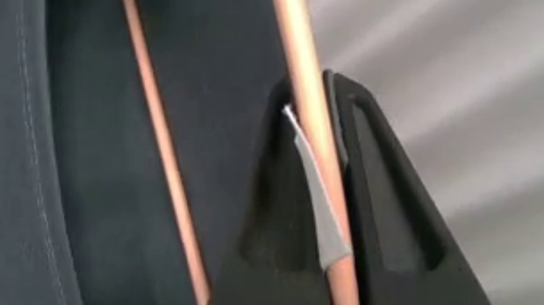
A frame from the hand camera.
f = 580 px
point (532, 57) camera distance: 110 centimetres
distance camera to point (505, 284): 122 centimetres
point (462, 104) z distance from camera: 123 centimetres
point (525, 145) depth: 115 centimetres
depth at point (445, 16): 121 centimetres
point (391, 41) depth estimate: 133 centimetres
